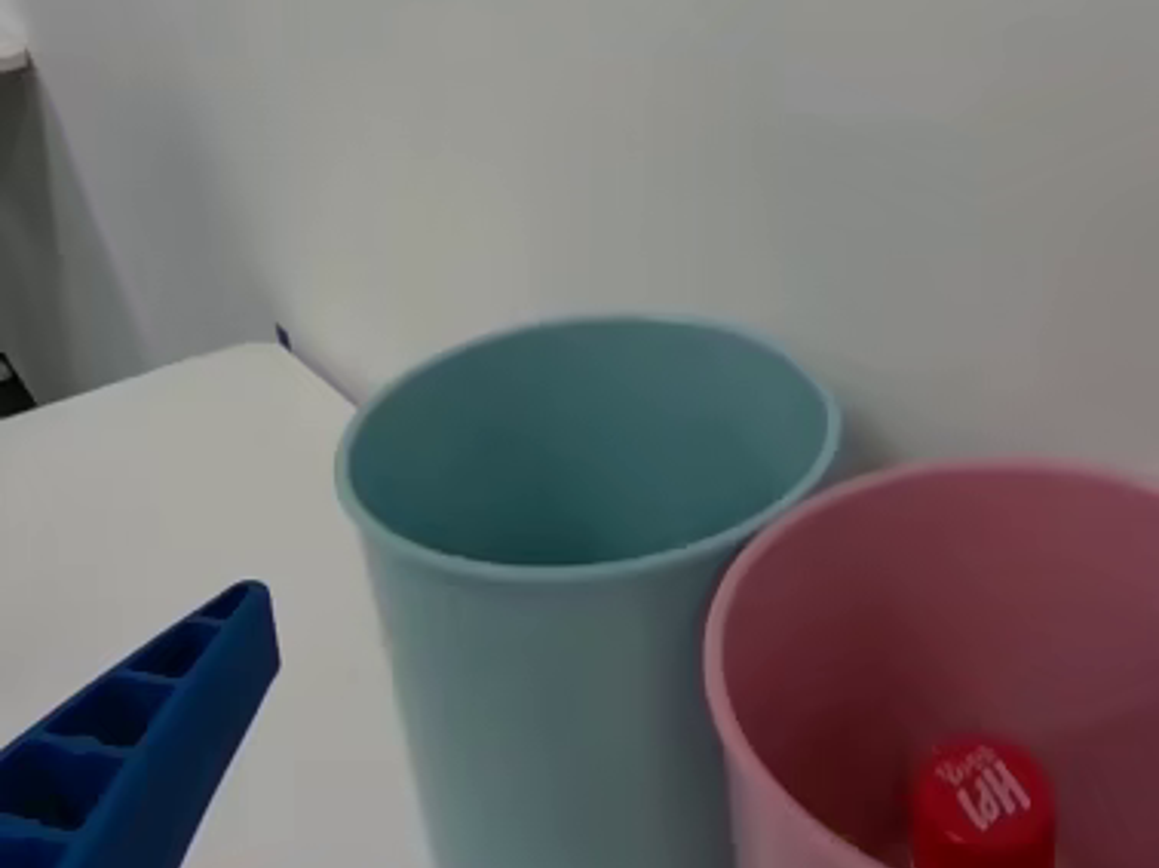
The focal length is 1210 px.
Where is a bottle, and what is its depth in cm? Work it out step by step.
Pixel: (985, 823)
Edge pixels: (912, 816), (1055, 831)
Size in pixels = √((1055 − 912)² + (831 − 816)²) = 144 px
True size ≈ 4.2 cm
Depth = focal length × true size / size in pixels = 1210 × 4.2 / 144 = 35.3 cm
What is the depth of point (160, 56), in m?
1.009
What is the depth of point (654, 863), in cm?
37.5
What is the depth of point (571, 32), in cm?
52.5
